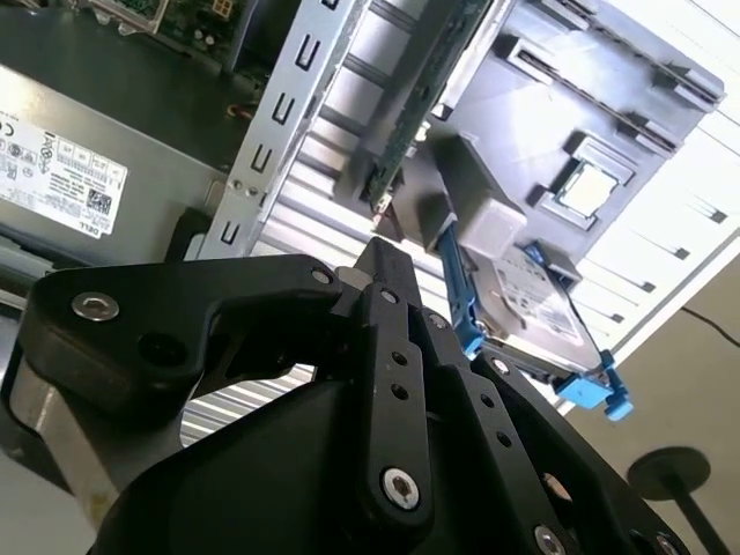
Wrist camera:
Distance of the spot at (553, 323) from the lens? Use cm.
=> approx. 29.7 centimetres
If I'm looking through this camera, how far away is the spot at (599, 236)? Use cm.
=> approx. 38.1 centimetres
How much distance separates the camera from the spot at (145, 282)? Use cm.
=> approx. 8.1 centimetres
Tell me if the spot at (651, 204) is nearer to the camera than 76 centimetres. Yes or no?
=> yes
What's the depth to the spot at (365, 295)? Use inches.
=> approx. 4.6 inches
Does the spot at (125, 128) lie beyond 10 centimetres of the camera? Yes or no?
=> yes
